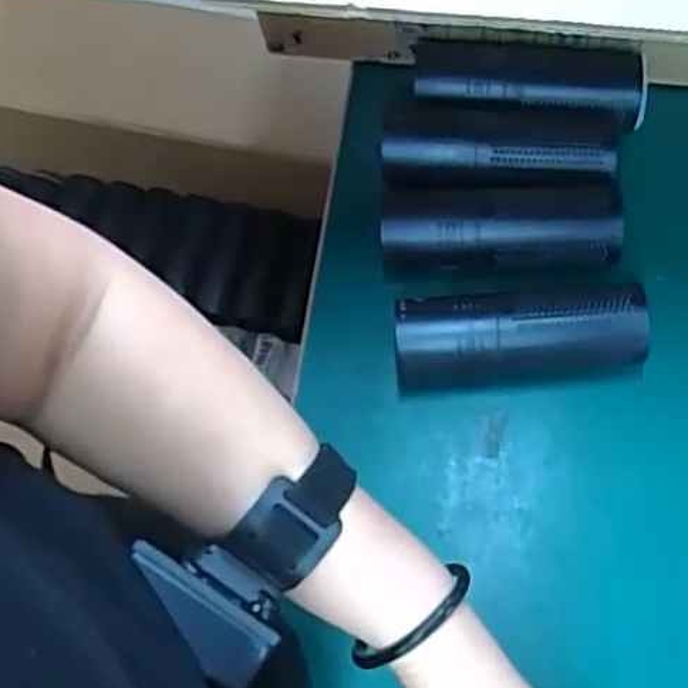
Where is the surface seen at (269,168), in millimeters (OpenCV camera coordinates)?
(-88, -217, 1077)

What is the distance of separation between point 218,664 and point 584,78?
46.6 cm

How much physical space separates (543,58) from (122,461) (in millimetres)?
439

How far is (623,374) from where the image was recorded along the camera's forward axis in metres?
0.56

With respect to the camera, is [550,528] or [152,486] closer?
[152,486]

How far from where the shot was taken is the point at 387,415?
56.3cm

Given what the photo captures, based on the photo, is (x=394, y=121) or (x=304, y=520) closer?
(x=304, y=520)

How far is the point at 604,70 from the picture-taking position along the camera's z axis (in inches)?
23.27

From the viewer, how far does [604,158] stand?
571 mm

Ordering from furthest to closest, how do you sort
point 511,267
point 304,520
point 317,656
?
point 511,267
point 317,656
point 304,520

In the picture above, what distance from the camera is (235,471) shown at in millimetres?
333

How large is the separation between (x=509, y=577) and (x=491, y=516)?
0.133 feet

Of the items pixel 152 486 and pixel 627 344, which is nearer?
pixel 152 486

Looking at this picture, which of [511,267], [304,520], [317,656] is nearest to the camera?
[304,520]

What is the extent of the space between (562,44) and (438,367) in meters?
0.26

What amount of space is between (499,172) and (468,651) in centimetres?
34.1

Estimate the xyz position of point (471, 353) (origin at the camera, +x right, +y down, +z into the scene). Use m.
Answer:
(0.083, 0.006, 0.533)

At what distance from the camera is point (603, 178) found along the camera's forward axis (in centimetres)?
56.8

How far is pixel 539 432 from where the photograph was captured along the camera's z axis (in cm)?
54.5

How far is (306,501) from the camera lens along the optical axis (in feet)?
1.10

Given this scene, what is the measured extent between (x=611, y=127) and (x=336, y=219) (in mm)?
208

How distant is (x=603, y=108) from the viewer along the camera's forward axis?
1.919ft

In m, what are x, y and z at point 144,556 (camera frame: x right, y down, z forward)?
(-0.077, 0.084, 0.343)
